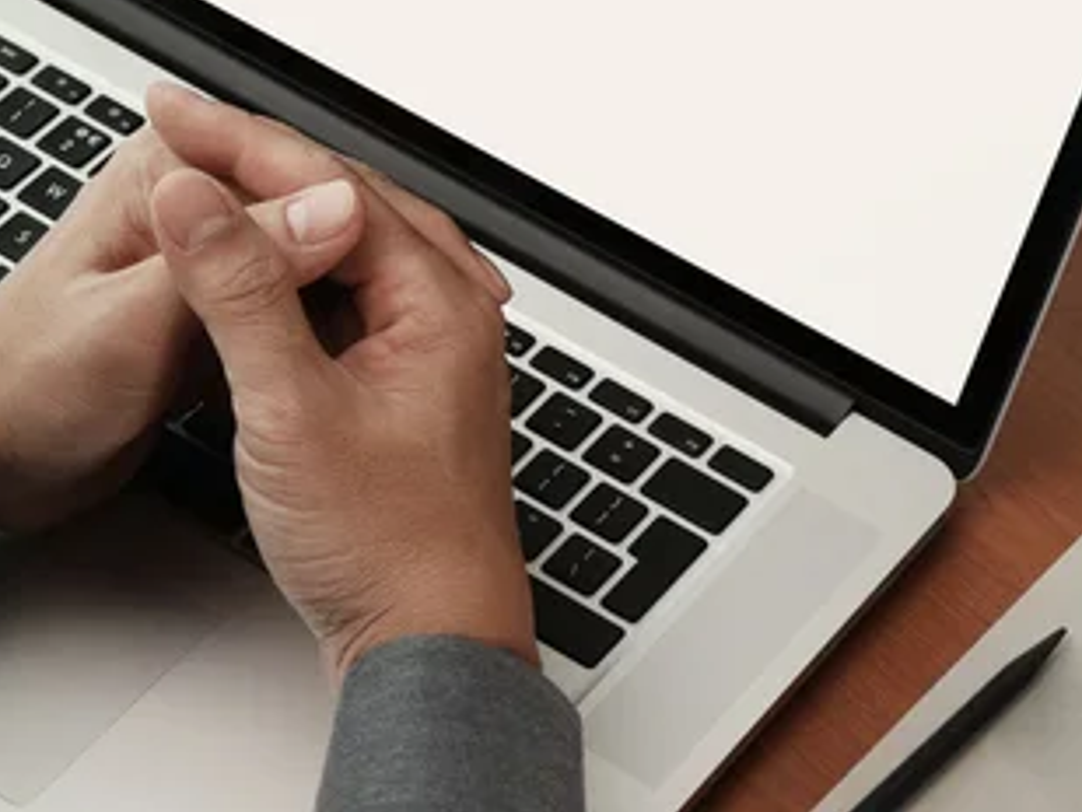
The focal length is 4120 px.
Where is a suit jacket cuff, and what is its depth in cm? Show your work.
Location: (453, 764)
Edges: (334, 729), (583, 803)
Size in pixels = √((583 - 334)² + (803 - 729)²) = 260 px
True size ≈ 6.4 cm
Distance = focal length · true size / size in pixels = 4120 · 6.4 / 260 = 101.4 cm
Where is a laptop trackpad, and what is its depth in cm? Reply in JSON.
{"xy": [40, 638], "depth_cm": 108.2}
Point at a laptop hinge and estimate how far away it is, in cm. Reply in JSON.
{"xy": [460, 201], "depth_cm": 118.6}
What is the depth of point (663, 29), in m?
1.139
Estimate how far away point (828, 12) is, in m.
1.113
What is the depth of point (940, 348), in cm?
111.8
